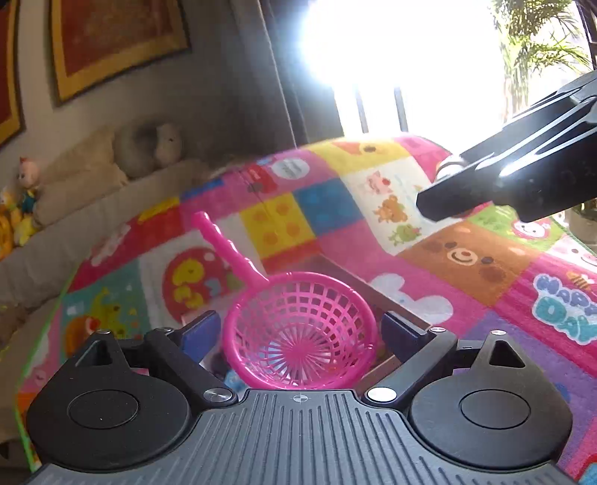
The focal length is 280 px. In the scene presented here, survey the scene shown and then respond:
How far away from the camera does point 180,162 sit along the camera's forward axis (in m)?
1.012

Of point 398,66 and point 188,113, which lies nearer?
point 188,113

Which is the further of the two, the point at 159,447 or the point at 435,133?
the point at 435,133

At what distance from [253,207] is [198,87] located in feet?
3.133

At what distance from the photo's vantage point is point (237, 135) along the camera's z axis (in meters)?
1.189

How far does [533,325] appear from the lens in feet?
0.739

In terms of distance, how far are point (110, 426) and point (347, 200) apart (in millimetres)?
490

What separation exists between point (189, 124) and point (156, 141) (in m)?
0.180

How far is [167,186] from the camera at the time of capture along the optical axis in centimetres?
97.6

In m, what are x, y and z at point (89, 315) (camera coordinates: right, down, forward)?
(-0.364, 0.121, 0.374)

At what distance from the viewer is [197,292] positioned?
0.403 m

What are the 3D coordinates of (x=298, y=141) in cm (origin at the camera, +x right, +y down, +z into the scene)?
(-0.1, -30.6, 77.6)

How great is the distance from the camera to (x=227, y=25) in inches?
28.36

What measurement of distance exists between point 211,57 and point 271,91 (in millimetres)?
627

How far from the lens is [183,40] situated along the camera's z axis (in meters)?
0.936

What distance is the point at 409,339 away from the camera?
0.108 m

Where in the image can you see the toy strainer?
(298, 328)

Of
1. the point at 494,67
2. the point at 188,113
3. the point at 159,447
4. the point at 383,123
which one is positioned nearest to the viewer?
the point at 159,447
